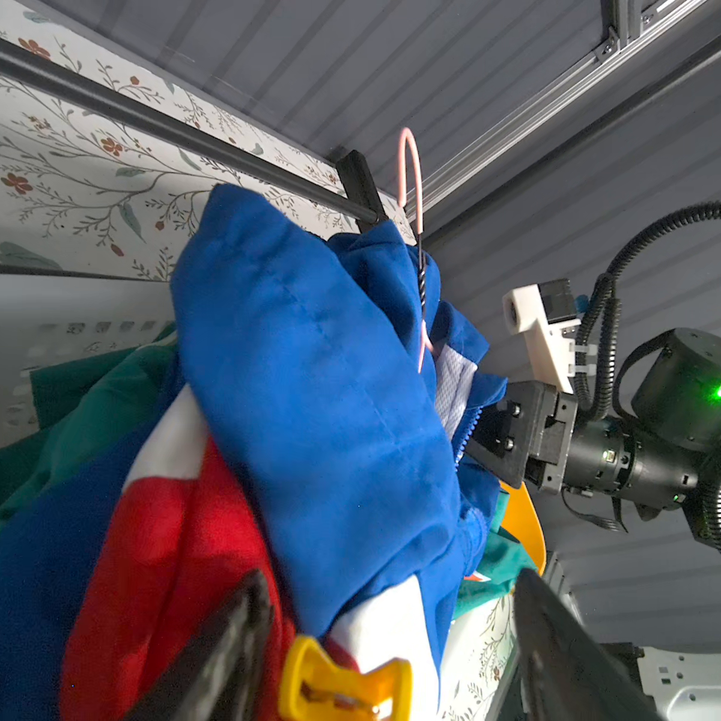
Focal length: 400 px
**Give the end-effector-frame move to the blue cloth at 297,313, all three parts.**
left 2.7 centimeters, up 4.5 centimeters, forward 5.2 centimeters

